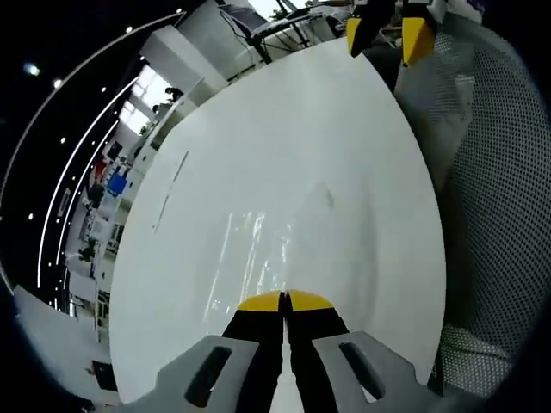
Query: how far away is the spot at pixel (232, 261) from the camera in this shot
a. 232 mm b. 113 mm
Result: a. 232 mm
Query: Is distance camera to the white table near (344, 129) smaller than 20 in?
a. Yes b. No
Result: a. Yes
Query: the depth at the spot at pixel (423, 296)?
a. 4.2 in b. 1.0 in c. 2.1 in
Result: a. 4.2 in
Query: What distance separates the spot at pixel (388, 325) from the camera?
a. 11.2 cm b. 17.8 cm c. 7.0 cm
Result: a. 11.2 cm
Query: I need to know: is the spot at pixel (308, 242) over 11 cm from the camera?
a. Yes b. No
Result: a. Yes
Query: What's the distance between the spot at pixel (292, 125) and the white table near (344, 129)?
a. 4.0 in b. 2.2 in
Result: a. 4.0 in
